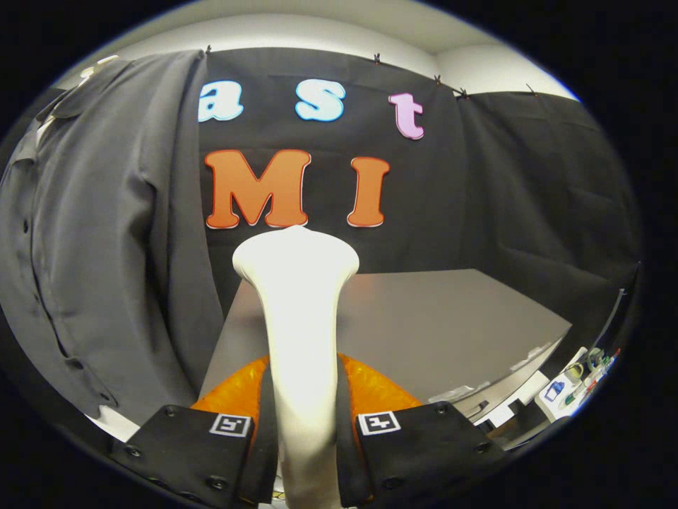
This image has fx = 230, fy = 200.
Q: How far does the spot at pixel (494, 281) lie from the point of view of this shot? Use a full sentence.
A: Looking through the camera, the spot at pixel (494, 281) is about 493mm away.
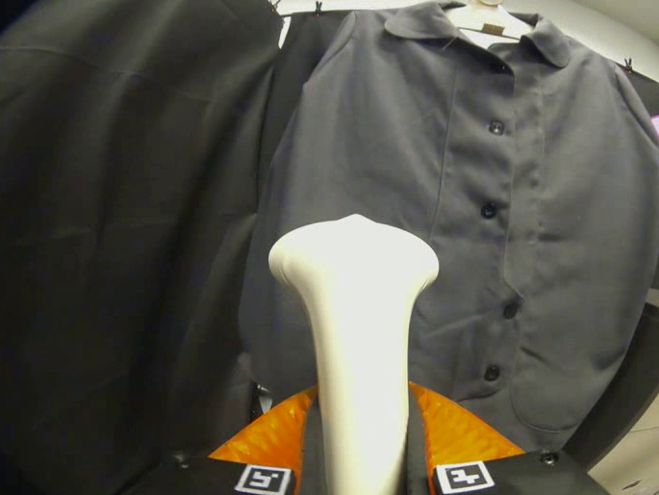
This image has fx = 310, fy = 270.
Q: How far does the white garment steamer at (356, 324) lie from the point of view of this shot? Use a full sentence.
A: Looking through the camera, the white garment steamer at (356, 324) is about 121mm away.
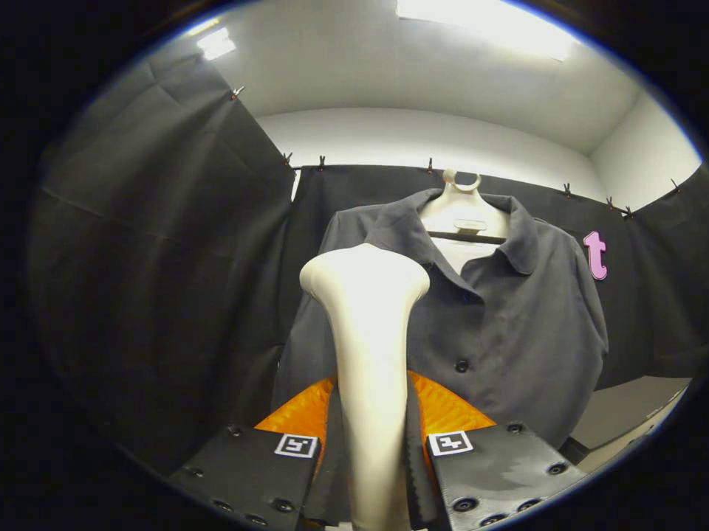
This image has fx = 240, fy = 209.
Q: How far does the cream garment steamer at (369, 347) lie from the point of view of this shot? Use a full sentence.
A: Looking through the camera, the cream garment steamer at (369, 347) is about 114mm away.
